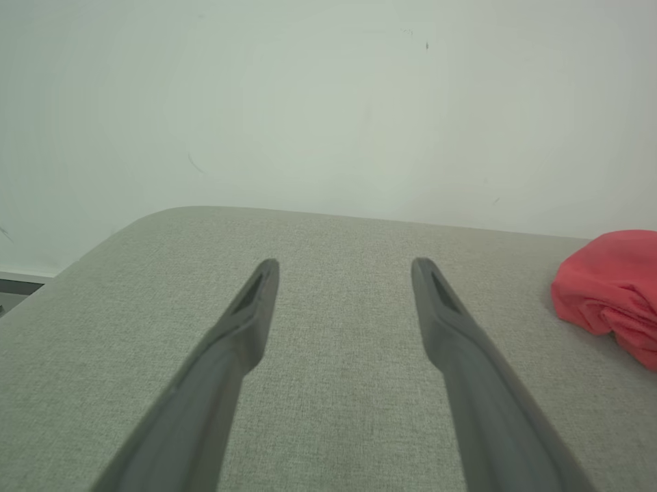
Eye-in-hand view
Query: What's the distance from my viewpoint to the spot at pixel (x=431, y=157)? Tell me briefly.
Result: I'd say 60.4 centimetres.
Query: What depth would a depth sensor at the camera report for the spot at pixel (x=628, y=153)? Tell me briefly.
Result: The camera is 57.5 centimetres from the spot at pixel (x=628, y=153).
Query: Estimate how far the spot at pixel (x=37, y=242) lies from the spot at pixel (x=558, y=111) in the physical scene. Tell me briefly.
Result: About 108.3 centimetres, straight-line.
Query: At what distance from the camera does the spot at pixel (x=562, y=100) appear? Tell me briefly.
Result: It's 54.9 centimetres away.
